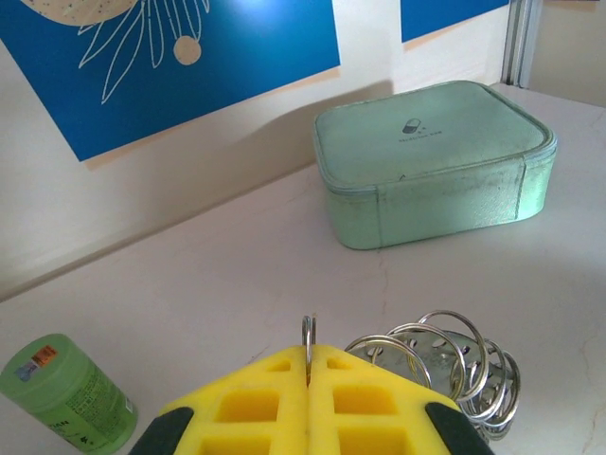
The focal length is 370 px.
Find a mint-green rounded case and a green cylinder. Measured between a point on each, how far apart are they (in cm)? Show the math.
Mint-green rounded case: pixel (445, 158), depth ≈ 40.0 cm
Green cylinder: pixel (49, 378), depth ≈ 25.2 cm
Gap in the image plane ≈ 37.2 cm
Depth gap = 40.0 − 25.2 = 14.8 cm
Total distance = √(gap in the image plane² + depth gap²) = √(37.2² + 14.8²) = 40.0 cm
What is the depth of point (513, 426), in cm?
26.8
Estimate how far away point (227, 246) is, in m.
0.498
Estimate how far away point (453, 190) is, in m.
0.390
